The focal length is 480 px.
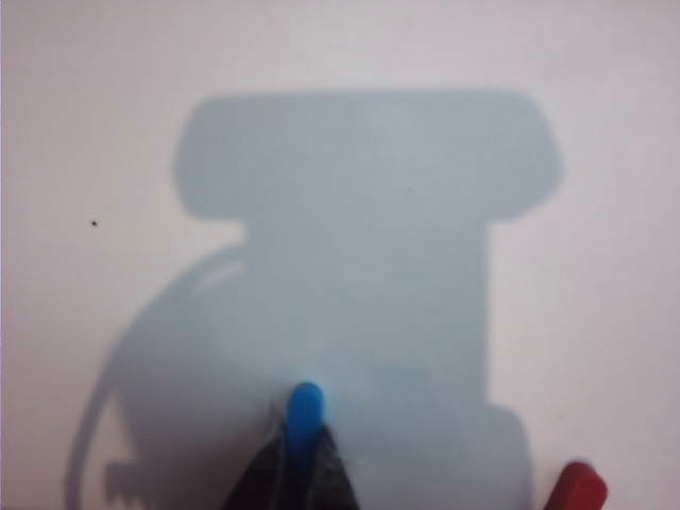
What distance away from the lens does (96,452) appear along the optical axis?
9.4cm

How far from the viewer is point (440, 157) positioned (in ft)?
0.282

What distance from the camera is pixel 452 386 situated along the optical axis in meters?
0.086

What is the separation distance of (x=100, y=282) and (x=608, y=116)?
0.317ft

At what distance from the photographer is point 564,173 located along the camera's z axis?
8.4 centimetres

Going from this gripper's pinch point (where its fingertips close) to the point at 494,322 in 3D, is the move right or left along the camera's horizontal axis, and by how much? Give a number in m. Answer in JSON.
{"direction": "right", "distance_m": 0.035}

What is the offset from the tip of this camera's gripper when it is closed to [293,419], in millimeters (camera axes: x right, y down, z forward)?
(-1, -7, -7)

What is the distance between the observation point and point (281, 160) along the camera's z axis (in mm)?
89

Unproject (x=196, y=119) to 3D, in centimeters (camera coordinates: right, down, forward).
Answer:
(-2.8, -2.5, 9.0)

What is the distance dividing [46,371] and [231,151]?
0.184 feet

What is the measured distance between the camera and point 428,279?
86 millimetres

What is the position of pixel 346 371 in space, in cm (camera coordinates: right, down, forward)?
(0.0, 2.1, 8.8)

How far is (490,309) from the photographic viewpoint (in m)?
0.085

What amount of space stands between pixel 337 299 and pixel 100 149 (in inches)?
2.10

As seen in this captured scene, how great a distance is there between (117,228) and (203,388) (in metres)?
0.034

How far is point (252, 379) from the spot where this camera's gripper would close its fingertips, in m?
0.017

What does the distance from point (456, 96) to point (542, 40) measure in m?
0.017

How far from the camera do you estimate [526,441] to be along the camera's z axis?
8.5cm

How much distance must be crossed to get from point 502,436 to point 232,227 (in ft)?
0.201

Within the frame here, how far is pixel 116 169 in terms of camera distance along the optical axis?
92 mm

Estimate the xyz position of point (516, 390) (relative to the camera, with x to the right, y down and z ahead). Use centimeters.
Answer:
(3.0, 2.4, 8.5)
